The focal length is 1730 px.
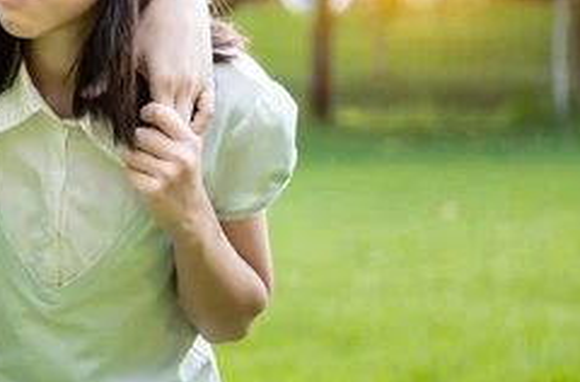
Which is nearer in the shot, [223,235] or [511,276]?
[223,235]

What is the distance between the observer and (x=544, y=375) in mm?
5993

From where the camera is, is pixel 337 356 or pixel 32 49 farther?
pixel 337 356

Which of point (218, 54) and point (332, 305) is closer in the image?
point (218, 54)

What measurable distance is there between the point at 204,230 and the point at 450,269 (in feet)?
19.3

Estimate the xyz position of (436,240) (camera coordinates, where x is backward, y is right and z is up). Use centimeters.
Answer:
(-880, 73, -25)

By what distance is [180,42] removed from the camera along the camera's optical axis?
2145 millimetres

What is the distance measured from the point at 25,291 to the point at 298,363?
399 centimetres

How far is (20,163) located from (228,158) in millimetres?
265

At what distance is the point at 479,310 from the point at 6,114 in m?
5.05

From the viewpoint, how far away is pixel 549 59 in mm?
18310

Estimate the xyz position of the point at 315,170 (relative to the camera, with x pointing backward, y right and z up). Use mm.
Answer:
(-12086, 174, 143)

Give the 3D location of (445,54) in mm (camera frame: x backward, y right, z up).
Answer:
(-20094, 1777, 1565)

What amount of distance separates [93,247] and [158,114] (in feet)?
0.73

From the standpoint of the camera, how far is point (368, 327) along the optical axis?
6.70m

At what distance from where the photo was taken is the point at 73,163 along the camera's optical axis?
2.19 m

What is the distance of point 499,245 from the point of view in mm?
8655

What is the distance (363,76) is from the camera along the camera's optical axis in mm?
20730

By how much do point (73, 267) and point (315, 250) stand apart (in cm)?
632

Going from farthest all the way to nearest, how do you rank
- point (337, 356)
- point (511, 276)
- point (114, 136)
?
point (511, 276) → point (337, 356) → point (114, 136)

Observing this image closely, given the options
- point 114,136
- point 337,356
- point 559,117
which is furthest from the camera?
point 559,117

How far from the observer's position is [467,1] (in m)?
19.2

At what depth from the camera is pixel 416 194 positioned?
10634 millimetres
